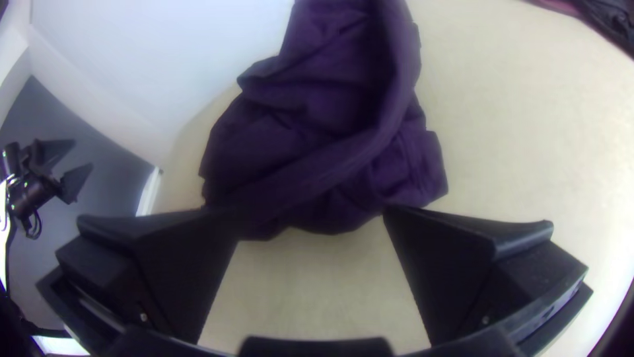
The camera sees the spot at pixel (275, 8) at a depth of 19.0 in.
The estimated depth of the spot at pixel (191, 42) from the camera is 21.7 in.
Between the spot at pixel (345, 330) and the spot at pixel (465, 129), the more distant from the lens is the spot at pixel (465, 129).
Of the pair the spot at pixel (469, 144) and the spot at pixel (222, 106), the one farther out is the spot at pixel (222, 106).
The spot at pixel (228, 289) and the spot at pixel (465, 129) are 11.3 in apart.
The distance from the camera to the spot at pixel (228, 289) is 8.3 in.
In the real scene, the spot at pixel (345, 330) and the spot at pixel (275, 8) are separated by 24.4 in, point to point.
